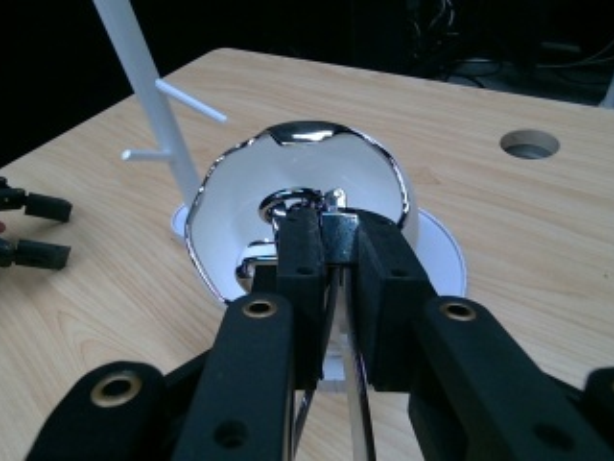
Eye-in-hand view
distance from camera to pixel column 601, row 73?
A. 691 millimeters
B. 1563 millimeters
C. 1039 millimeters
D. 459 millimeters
B
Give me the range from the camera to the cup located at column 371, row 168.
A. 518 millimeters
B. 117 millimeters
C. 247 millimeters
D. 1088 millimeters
C
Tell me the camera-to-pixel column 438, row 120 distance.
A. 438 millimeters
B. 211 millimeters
A
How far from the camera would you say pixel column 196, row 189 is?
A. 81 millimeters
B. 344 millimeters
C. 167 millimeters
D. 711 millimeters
B
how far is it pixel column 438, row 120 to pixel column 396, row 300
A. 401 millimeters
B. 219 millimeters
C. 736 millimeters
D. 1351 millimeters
A
